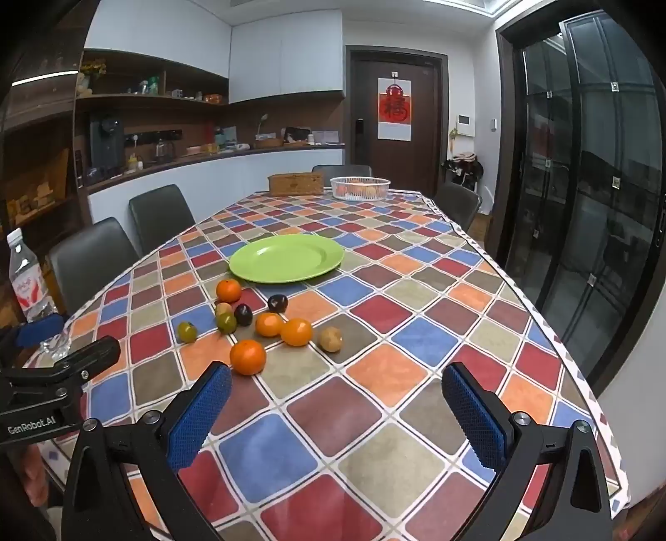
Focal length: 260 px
> I need to know which is nearer the camera, pixel (501,216) or pixel (339,287).
pixel (339,287)
> Between pixel (394,359) and pixel (343,126), which is nearer the lens?
pixel (394,359)
> Estimate how far from the lens pixel (194,169) is.
134.1 cm
> I want to know how far pixel (330,282) is from the camera.
42.5 cm
> I want to know how far pixel (314,232) is from the camera.
64.9 cm
> distance pixel (194,169) and pixel (501,216)
226.7 cm
